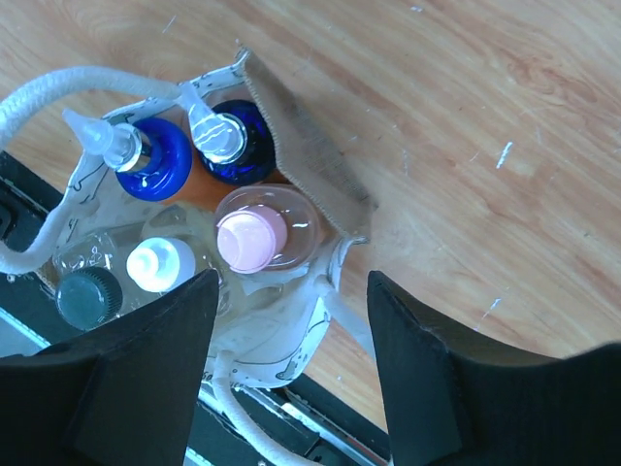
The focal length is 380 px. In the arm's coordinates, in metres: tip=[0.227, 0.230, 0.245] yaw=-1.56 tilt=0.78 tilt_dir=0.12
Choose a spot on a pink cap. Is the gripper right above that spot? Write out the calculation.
Pink cap: at (250, 236)
Where the gripper would land: (308, 253)
Gap right in the picture ≈ -0.022 m
Gap up in the picture ≈ 0.014 m
Picture right, in the arm's axes = (cos(yaw), sin(yaw)) = (cos(-1.56), sin(-1.56)) = (0.011, -1.000)
Picture up, in the arm's axes = (-sin(yaw), cos(yaw)) = (1.000, 0.011)
Move = gap right × picture right + gap up × picture up = -0.022 × (0.011, -1.000) + 0.014 × (1.000, 0.011) = (0.014, 0.022) m
Target = tip + move = (0.227, 0.230) + (0.014, 0.022) = (0.241, 0.252) m
Distance to move = √(0.014² + 0.022²) = 0.026 m
Lined up (within 0.02 m)? 0.026 ≥ 0.02, so no
